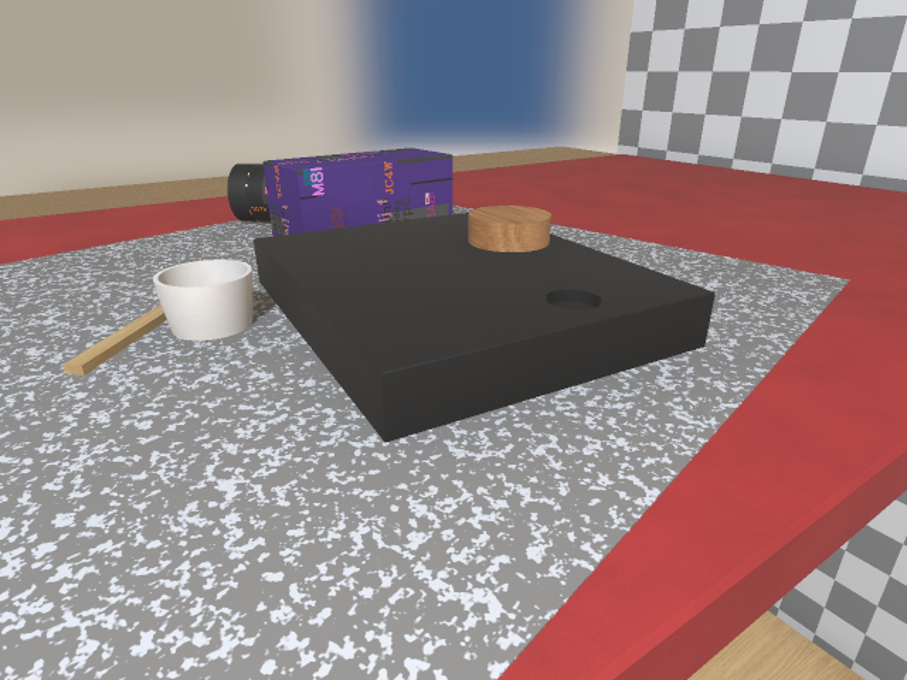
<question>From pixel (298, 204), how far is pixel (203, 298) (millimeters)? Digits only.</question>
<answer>124</answer>
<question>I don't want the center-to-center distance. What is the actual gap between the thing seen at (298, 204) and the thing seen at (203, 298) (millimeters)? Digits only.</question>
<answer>80</answer>
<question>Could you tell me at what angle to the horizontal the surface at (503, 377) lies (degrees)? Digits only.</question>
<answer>90</answer>
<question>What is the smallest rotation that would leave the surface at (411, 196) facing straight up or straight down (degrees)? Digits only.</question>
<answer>90</answer>
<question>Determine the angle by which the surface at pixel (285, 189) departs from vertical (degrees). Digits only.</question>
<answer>0</answer>
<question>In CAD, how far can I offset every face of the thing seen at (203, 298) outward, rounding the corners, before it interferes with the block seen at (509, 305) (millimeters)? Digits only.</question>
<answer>12</answer>
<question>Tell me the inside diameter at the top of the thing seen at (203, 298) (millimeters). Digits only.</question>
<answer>39</answer>
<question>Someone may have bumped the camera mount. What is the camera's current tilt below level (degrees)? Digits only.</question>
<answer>25</answer>
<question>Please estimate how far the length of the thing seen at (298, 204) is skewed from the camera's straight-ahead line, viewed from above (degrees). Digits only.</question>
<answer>51</answer>
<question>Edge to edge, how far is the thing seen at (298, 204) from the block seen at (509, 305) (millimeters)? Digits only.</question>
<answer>21</answer>
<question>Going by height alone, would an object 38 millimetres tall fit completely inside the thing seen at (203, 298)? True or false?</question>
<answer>False</answer>
